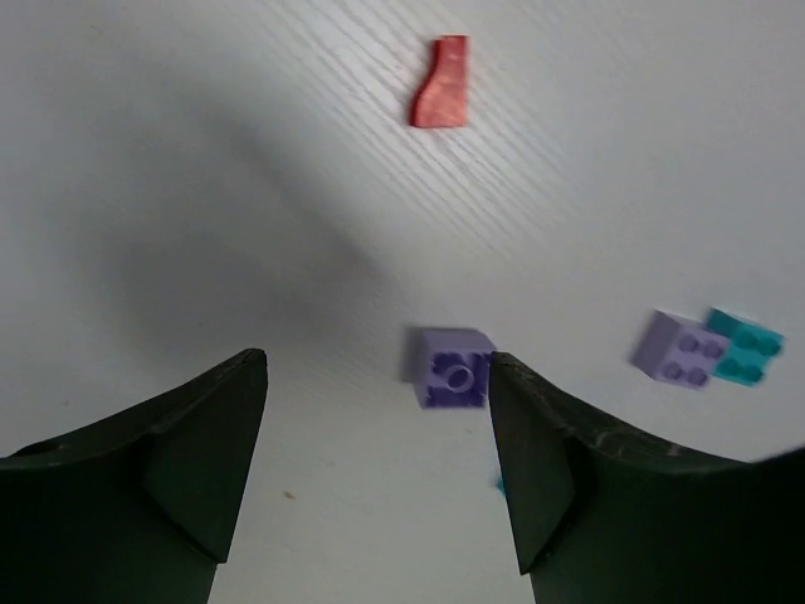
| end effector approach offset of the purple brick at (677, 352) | 56 millimeters |
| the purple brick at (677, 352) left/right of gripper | right |
